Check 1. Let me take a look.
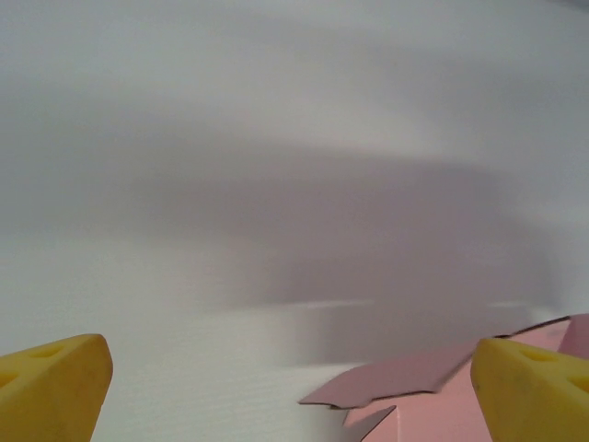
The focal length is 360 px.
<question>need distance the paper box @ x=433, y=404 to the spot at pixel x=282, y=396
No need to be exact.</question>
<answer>Around 0.12 m.</answer>
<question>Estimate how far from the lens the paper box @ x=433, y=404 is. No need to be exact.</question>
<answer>Around 0.27 m.</answer>
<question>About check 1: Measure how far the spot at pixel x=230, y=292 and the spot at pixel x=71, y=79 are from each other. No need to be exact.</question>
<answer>Around 0.19 m.</answer>
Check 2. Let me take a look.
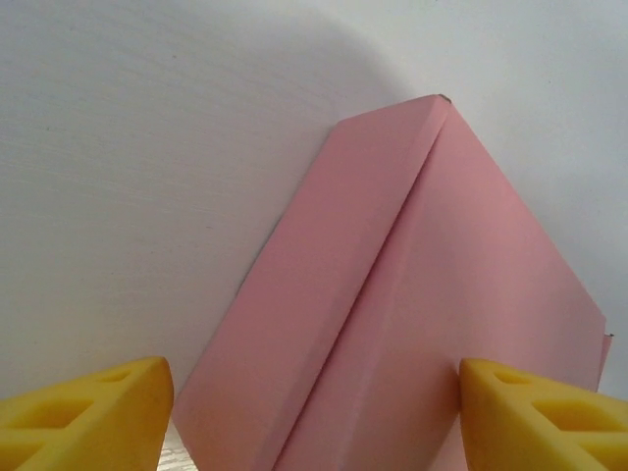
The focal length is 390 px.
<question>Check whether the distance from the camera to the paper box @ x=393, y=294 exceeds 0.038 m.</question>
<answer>Yep.</answer>
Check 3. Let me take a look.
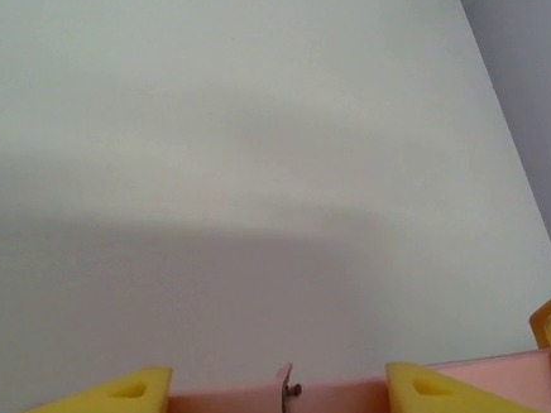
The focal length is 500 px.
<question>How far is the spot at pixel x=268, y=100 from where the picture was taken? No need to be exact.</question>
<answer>Around 0.25 m.</answer>
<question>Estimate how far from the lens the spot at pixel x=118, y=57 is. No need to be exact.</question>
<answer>Around 0.19 m.</answer>
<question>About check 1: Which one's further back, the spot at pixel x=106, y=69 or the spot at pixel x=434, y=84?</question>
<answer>The spot at pixel x=434, y=84.</answer>
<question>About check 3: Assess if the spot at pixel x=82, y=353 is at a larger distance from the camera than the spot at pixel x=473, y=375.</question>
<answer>Yep.</answer>
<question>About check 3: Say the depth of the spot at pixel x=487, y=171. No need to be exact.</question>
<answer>Around 0.46 m.</answer>
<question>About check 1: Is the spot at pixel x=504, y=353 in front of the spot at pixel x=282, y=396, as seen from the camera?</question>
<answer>Yep.</answer>
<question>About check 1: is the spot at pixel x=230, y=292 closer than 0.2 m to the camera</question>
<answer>Nope.</answer>
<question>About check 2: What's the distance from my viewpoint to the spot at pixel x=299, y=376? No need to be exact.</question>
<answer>Around 0.08 m.</answer>
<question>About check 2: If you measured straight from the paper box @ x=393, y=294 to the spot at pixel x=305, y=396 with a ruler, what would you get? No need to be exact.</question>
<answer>Around 0.03 m.</answer>
